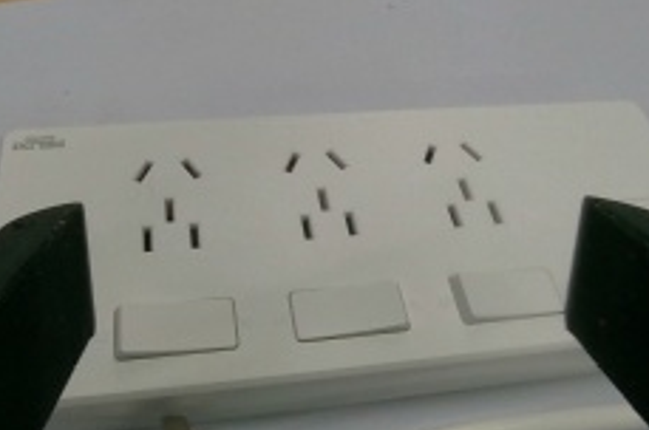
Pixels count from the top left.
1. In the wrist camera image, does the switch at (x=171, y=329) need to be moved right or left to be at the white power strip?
Right.
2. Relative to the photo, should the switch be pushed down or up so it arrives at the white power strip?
Up.
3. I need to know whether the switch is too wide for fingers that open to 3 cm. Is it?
No.
